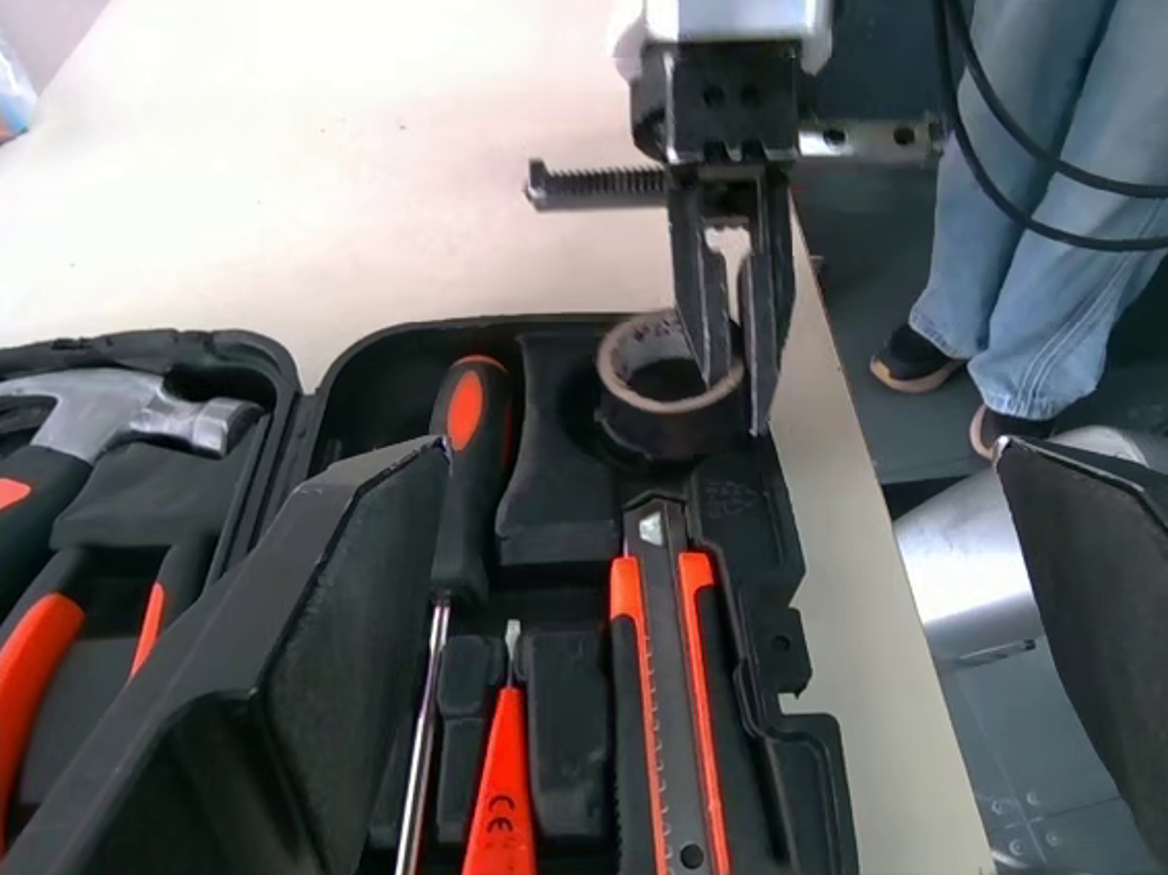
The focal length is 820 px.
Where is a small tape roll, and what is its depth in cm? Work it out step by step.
Position in the image: (663, 415)
Endpoints: (606, 388), (742, 384)
Span in pixels = √((742 - 606)² + (388 - 384)²) = 136 px
Actual span ≈ 4.1 cm
Depth = focal length × actual span / span in pixels = 820 × 4.1 / 136 = 24.7 cm
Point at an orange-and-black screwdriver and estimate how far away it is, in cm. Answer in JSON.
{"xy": [475, 405], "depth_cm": 25.7}
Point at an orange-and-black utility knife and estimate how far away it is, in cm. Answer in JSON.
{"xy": [686, 770], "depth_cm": 18.5}
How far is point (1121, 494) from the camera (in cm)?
7.7
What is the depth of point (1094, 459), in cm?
8.7
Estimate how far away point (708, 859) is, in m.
0.174
